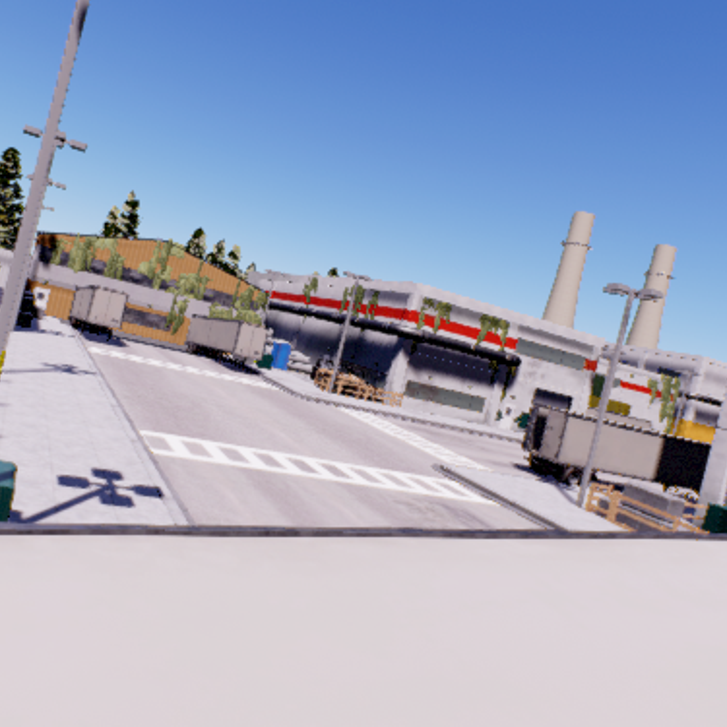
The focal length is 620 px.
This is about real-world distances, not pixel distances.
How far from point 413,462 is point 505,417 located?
33.5 metres

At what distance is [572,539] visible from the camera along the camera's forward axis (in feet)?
12.0

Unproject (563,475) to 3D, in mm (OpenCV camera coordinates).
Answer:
(10558, 6065, 36985)

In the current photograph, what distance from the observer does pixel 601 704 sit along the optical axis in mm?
2061

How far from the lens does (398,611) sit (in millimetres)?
2338

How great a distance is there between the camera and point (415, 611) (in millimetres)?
2371

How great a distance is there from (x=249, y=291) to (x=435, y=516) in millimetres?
48206

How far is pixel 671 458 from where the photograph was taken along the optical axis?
133 ft

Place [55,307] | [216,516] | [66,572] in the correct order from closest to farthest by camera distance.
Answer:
[66,572], [216,516], [55,307]

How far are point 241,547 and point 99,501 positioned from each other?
12.1 metres

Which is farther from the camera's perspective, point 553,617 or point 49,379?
point 49,379

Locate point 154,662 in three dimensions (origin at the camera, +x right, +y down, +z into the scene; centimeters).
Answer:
(-58, 82, 170)

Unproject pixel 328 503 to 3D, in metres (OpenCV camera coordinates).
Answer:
(-1.22, 4.26, 19.51)

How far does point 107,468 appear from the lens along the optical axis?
50.9 ft

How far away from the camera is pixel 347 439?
32.6 m

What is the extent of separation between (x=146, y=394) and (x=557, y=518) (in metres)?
18.6

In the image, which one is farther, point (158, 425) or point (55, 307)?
point (55, 307)

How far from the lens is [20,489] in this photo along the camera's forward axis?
40.7ft

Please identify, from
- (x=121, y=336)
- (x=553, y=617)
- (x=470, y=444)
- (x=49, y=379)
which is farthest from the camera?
(x=121, y=336)

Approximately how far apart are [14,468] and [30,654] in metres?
10.5

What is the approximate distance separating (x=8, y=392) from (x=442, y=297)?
137 feet

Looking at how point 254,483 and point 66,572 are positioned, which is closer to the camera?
point 66,572

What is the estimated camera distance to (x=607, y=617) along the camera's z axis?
8.91 ft
